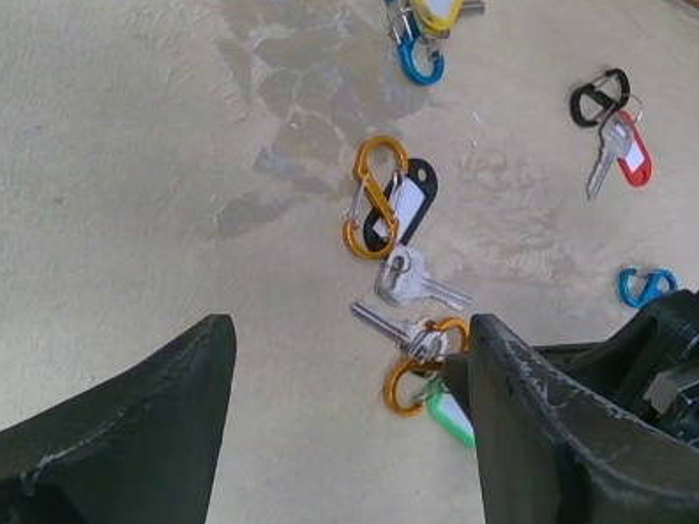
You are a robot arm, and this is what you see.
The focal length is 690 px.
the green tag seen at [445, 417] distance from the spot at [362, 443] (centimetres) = 4.2
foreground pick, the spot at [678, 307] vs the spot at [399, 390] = spot at [678, 307]
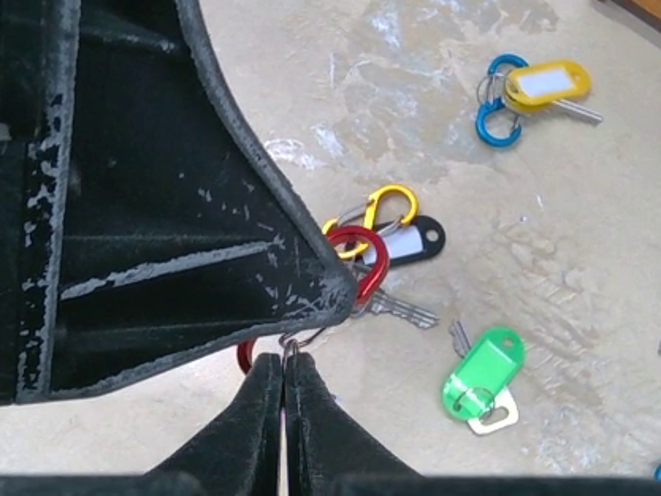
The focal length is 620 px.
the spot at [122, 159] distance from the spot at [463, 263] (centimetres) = 22.6
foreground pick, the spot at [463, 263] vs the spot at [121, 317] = spot at [121, 317]
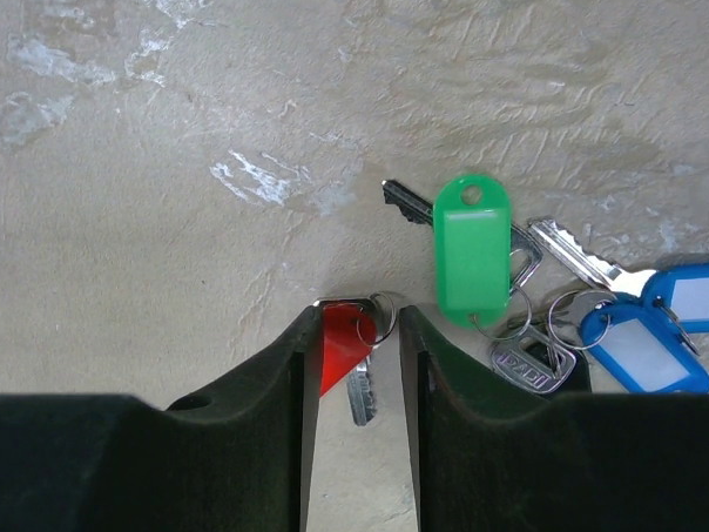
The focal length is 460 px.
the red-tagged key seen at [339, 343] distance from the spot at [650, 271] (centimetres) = 9.7
